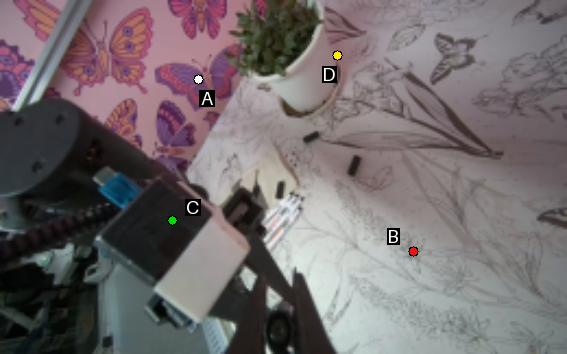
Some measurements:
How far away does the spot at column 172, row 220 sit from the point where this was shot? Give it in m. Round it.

Approximately 0.07 meters.

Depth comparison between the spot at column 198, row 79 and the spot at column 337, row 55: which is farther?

The spot at column 198, row 79.

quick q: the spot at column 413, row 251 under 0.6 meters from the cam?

Yes.

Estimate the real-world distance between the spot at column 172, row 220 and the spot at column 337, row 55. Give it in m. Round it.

Approximately 0.52 meters.

